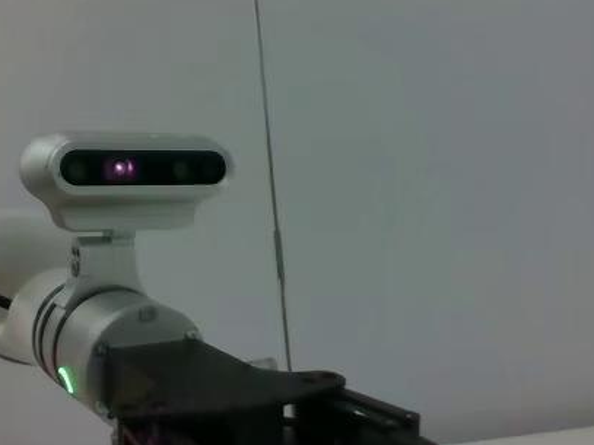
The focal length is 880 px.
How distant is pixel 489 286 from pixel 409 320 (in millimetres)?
73

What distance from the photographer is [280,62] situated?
2.334 feet

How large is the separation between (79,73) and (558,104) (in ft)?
1.286

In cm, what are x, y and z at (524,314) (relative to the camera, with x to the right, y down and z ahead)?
(19.1, 7.7, 75.1)

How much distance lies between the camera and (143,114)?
70.5cm

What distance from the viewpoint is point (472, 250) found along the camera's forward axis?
2.432 ft

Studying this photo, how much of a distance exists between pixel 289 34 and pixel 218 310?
0.231m

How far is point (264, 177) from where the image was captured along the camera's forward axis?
71.6 centimetres

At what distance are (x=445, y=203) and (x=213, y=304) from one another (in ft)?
0.686

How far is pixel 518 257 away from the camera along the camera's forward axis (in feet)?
2.452

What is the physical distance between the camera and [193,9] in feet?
2.314

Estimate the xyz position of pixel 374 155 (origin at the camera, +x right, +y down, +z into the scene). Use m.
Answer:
(0.063, -0.055, 0.725)

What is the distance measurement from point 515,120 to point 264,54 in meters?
0.215

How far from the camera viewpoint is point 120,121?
704mm

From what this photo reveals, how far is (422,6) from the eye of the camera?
728mm

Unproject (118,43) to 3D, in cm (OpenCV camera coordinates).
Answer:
(-14.2, -14.3, 70.2)

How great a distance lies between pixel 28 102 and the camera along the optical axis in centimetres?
69.6

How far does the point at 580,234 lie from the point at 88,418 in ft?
1.430
